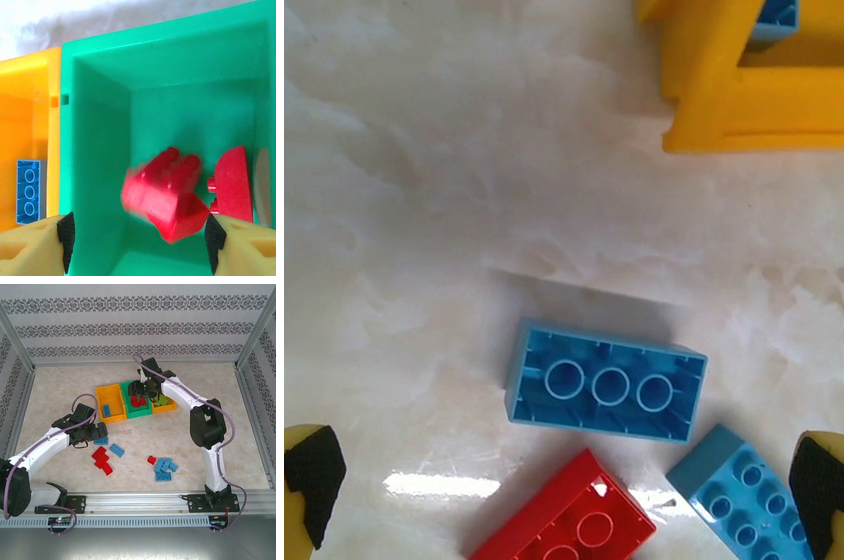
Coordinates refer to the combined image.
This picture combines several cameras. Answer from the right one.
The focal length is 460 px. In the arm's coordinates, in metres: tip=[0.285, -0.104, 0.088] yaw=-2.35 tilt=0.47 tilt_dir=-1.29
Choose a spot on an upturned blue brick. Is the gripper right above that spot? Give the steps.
Upturned blue brick: at (606, 382)
Where the gripper would land: (520, 379)
Error right in the image ~ 0.030 m
Error up in the image ~ -0.002 m
Image right, in the arm's axes = (cos(yaw), sin(yaw)) = (cos(-2.35), sin(-2.35)) = (-0.703, -0.711)
Image up, in the arm's axes = (-sin(yaw), cos(yaw)) = (0.711, -0.703)
Move = error right * image right + error up * image up = 0.030 * (-0.703, -0.711) + (-0.002) * (0.711, -0.703) = (-0.023, -0.020) m
Target = tip + move = (0.285, -0.104) + (-0.023, -0.020) = (0.262, -0.124) m
Length of the move = sqrt((-0.023)**2 + (-0.020)**2) = 0.030 m
Lined up (within 0.02 m)? 0.030 >= 0.02, so no
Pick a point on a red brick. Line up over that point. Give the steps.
Red brick: at (563, 528)
Where the gripper would land: (520, 379)
Error right in the image ~ 0.016 m
Error up in the image ~ -0.055 m
Image right, in the arm's axes = (cos(yaw), sin(yaw)) = (cos(-2.35), sin(-2.35)) = (-0.703, -0.711)
Image up, in the arm's axes = (-sin(yaw), cos(yaw)) = (0.711, -0.703)
Move = error right * image right + error up * image up = 0.016 * (-0.703, -0.711) + (-0.055) * (0.711, -0.703) = (-0.050, 0.027) m
Target = tip + move = (0.285, -0.104) + (-0.050, 0.027) = (0.235, -0.077) m
Length of the move = sqrt((-0.050)**2 + 0.027**2) = 0.057 m
Lined up already (within 0.02 m)? 0.057 >= 0.02, so no
